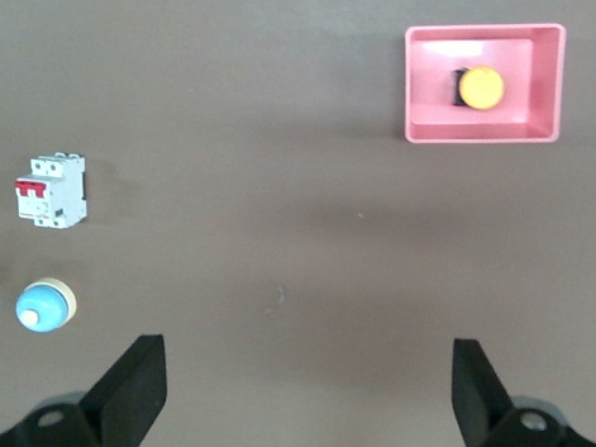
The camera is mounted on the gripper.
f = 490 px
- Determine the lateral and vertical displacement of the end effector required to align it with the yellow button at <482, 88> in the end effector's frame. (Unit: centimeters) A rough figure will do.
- Move 14 centimeters right and 10 centimeters up.
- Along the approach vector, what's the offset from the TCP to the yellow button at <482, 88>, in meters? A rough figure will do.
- Roughly 0.30 meters ahead of the tips.
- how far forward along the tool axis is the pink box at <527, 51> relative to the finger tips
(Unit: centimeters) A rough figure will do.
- It's 37 centimeters.
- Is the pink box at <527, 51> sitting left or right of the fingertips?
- Right, that's it.
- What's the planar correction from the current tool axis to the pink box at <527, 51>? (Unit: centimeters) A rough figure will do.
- Go 21 centimeters right and 15 centimeters up.
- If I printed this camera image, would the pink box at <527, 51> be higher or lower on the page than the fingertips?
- The pink box at <527, 51> is higher in the camera image.
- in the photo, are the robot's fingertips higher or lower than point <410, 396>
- In the photo, the robot's fingertips appear higher than point <410, 396>.
